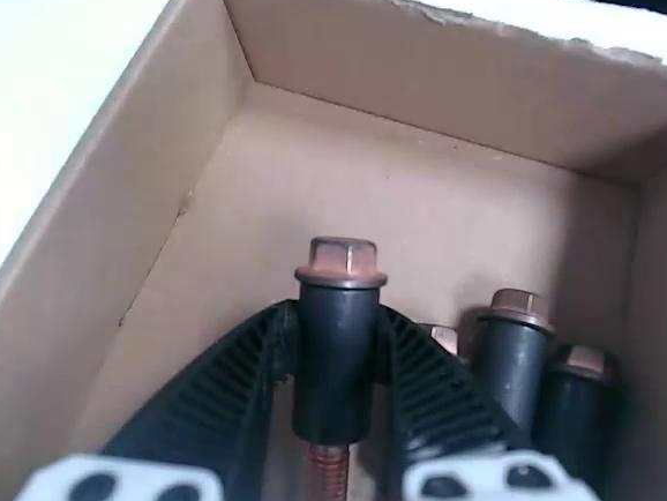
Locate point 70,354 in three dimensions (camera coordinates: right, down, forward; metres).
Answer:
(-0.072, 0.029, 0.148)

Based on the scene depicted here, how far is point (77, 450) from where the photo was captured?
154mm

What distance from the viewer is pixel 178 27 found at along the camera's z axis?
0.149 metres

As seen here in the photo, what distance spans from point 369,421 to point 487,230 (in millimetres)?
76

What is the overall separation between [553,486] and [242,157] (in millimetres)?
147

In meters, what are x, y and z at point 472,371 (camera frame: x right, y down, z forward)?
(0.038, 0.033, 0.142)

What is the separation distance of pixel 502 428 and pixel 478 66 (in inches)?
4.19

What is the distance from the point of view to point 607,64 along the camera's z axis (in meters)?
0.135

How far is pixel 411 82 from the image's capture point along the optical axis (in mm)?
167

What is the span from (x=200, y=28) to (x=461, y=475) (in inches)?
5.59

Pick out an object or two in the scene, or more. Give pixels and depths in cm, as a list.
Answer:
- black sleeve [336,314]: 12.3 cm
- copper bolt [342,264]: 12.4 cm

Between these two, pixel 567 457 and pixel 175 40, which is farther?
pixel 175 40

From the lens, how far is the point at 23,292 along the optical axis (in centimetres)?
12.5

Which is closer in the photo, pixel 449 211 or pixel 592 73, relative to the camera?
pixel 592 73

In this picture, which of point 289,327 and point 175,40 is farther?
point 175,40

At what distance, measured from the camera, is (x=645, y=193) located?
0.164 metres

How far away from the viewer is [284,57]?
0.179 metres

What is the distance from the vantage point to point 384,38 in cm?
15.6
